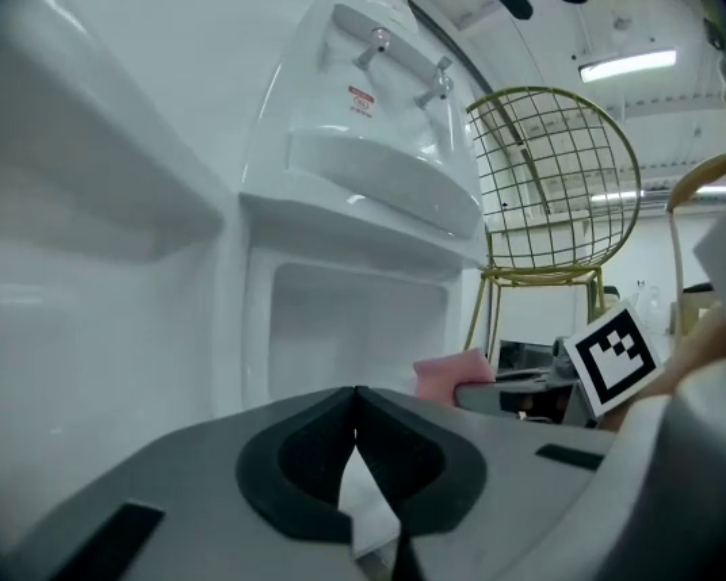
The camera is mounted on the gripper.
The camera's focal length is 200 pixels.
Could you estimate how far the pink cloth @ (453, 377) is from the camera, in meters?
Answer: It's roughly 0.216 meters from the lens.
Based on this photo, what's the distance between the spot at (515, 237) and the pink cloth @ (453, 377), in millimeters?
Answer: Roughly 1045 millimeters in a straight line.
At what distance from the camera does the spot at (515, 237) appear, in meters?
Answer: The spot at (515, 237) sits about 0.913 meters away.
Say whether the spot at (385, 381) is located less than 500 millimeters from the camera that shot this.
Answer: Yes.
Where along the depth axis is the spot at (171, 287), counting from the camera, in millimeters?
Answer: I'd say 80 millimeters.
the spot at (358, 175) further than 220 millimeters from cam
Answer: No.
